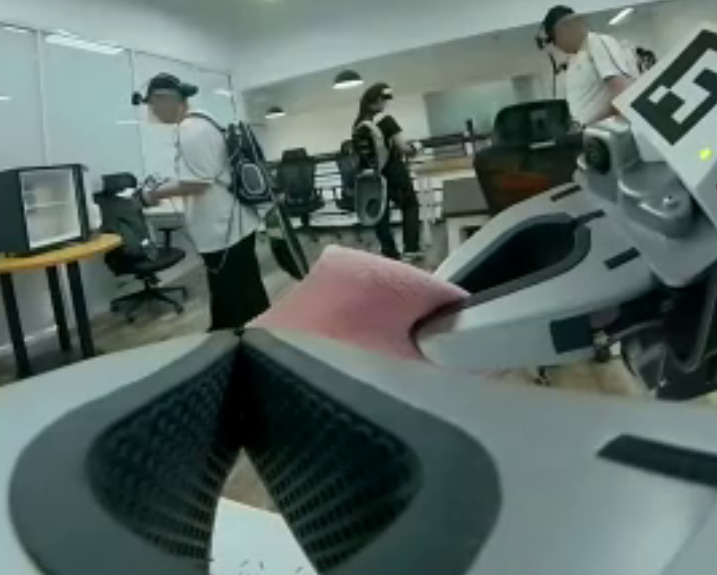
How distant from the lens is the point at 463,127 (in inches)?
199.72

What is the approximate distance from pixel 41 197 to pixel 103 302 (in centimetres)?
133.7

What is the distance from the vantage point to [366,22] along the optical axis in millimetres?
4066

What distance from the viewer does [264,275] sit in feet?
12.652

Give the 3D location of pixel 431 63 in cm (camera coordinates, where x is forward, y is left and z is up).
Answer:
(457.7, -101.6, 263.0)

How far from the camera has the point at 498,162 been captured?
1578 mm

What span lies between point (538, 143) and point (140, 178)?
3155 mm

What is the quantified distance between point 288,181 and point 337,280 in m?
5.071

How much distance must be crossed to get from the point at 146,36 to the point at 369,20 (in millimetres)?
2558

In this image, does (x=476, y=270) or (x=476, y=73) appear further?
(x=476, y=73)

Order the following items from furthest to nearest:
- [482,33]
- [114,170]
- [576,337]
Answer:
[482,33] → [114,170] → [576,337]

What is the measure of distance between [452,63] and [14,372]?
533.9 centimetres

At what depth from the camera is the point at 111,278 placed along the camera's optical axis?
2948mm

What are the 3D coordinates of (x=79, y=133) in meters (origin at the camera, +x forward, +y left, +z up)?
(2.461, 2.115, 1.082)

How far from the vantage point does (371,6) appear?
13.056ft

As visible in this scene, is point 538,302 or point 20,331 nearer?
point 538,302

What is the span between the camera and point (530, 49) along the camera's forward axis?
4478mm

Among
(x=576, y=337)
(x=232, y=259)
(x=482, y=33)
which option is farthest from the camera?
(x=482, y=33)

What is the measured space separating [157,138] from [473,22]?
3.595 meters

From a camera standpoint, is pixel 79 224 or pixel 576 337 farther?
pixel 79 224

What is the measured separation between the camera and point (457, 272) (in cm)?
21.6

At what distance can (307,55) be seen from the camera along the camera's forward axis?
4.321 meters

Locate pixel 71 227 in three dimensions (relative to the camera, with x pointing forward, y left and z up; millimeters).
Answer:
(1964, 1627, 255)
